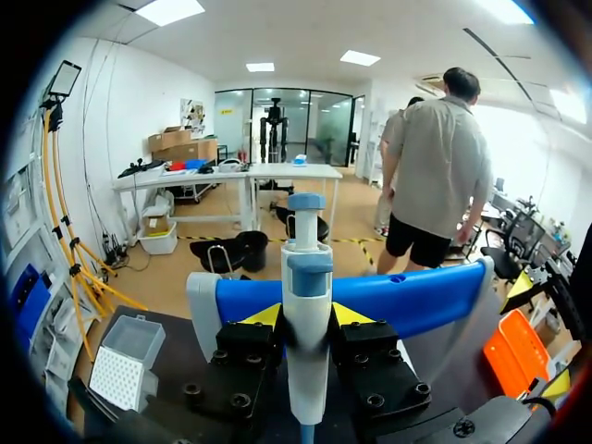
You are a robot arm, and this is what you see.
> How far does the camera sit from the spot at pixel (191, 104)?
302.8 cm or so.
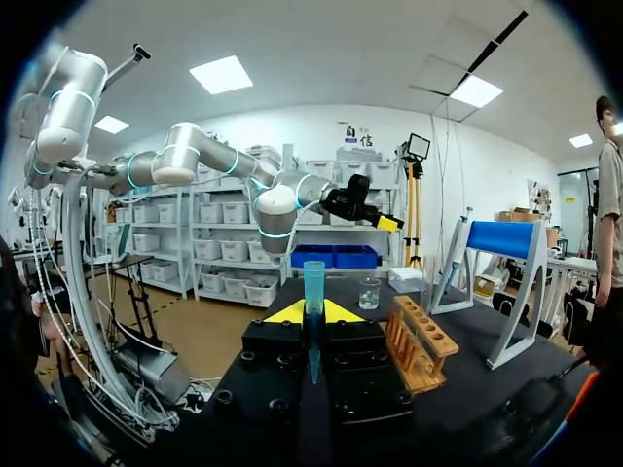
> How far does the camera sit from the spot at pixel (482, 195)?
241.7 cm or so.
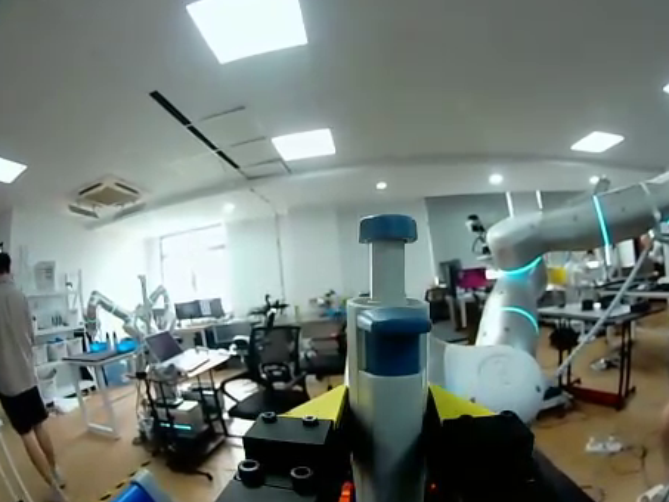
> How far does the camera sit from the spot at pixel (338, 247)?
527.5 cm or so.
